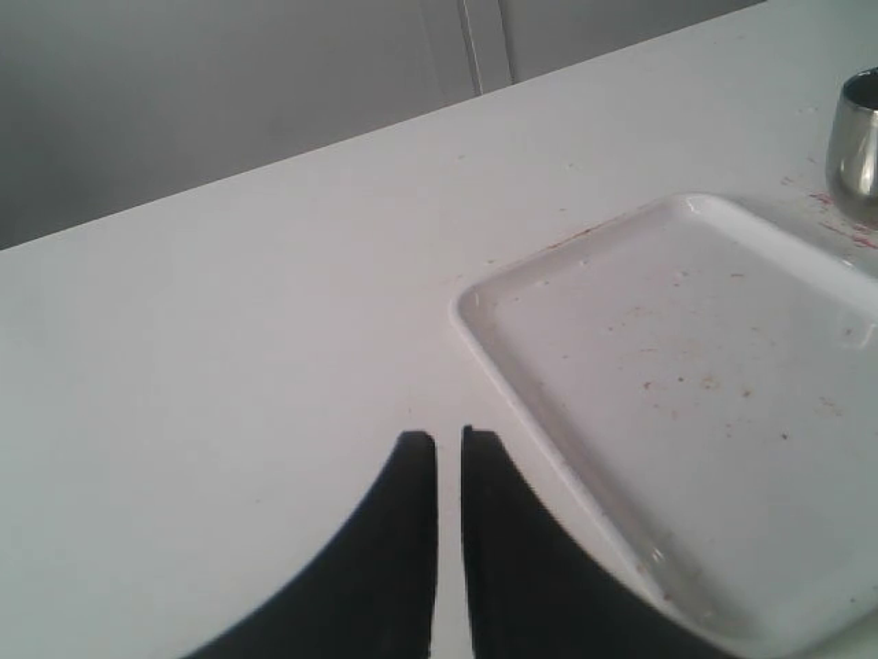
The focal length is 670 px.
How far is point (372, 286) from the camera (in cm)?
51.6
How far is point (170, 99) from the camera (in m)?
0.853
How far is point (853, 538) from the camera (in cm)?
32.1
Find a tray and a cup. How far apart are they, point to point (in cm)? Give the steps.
Tray: at (686, 386), depth ≈ 39.4 cm
Cup: at (860, 135), depth ≈ 42.0 cm
Difference in the image plane ≈ 19.1 cm
Depth difference = 42.0 - 39.4 = 2.6 cm
Distance = √(difference in the image plane² + depth difference²) = √(19.1² + 2.6²) = 19.3 cm
